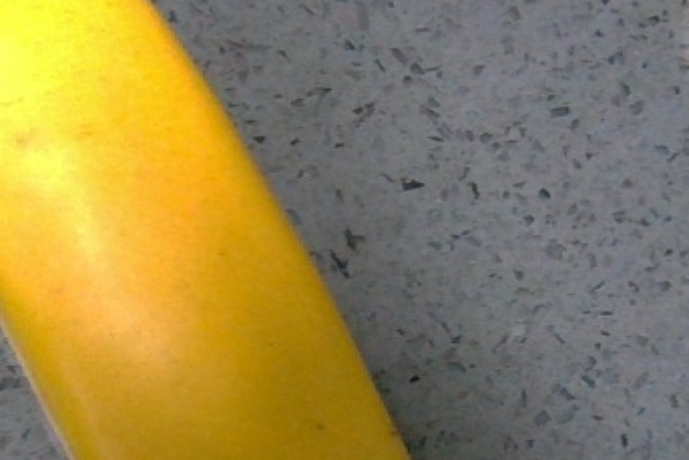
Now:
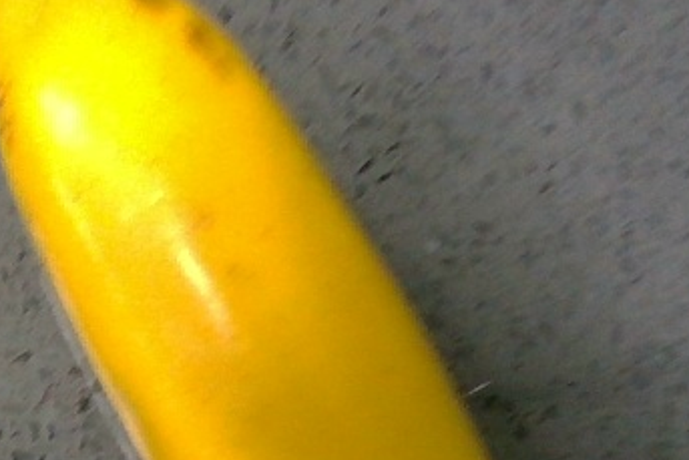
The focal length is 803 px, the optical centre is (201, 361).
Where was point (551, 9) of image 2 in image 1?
out of view
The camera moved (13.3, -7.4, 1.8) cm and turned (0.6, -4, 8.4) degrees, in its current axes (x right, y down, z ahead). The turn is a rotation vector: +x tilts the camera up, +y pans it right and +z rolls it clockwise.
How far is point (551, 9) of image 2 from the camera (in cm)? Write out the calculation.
Match in image 1: out of view, so can't triangulate
Depth ≈ 14.6 cm
